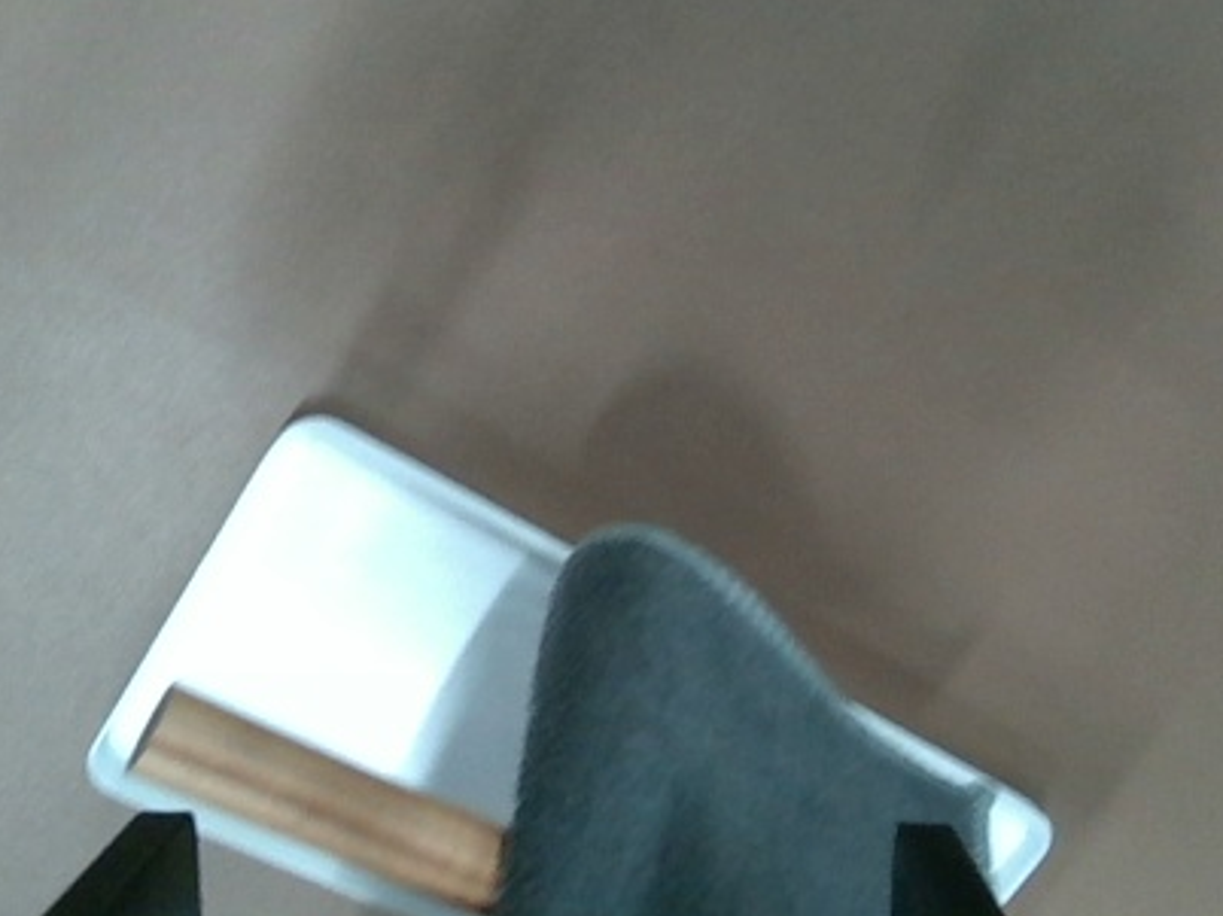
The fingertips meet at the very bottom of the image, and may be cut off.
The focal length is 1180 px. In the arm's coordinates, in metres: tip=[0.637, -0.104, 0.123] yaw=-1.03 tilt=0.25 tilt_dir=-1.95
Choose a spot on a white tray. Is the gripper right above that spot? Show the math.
White tray: at (357, 588)
Spot straight below the gripper: (524, 742)
Offset right in the image ≈ -0.032 m
Offset up in the image ≈ -0.003 m
Image right, in the arm's axes = (cos(yaw), sin(yaw)) = (cos(-1.03), sin(-1.03)) = (0.515, -0.857)
Image up, in the arm's axes = (-sin(yaw), cos(yaw)) = (0.857, 0.515)
Move = offset right × image right + offset up × image up = -0.032 × (0.515, -0.857) + (-0.003) × (0.857, 0.515) = (-0.019, 0.026) m
New position = tip + move = (0.637, -0.104) + (-0.019, 0.026) = (0.618, -0.078) m
Length of the move = √((-0.019)² + 0.026²) = 0.032 m
Lined up (within 0.02 m)? 0.032 ≥ 0.02, so no
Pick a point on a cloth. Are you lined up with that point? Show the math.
Cloth: at (655, 859)
Spot straight below the gripper: (524, 742)
Offset right in the image ≈ 0.021 m
Offset up in the image ≈ -0.016 m
Image right, in the arm's axes = (cos(yaw), sin(yaw)) = (cos(-1.03), sin(-1.03)) = (0.515, -0.857)
Image up, in the arm's axes = (-sin(yaw), cos(yaw)) = (0.857, 0.515)
Move = offset right × image right + offset up × image up = 0.021 × (0.515, -0.857) + (-0.016) × (0.857, 0.515) = (-0.003, -0.026) m
New position = tip + move = (0.637, -0.104) + (-0.003, -0.026) = (0.634, -0.130) m
Length of the move = √((-0.003)² + (-0.026)²) = 0.026 m
Lined up (within 0.02 m)? 0.026 ≥ 0.02, so no
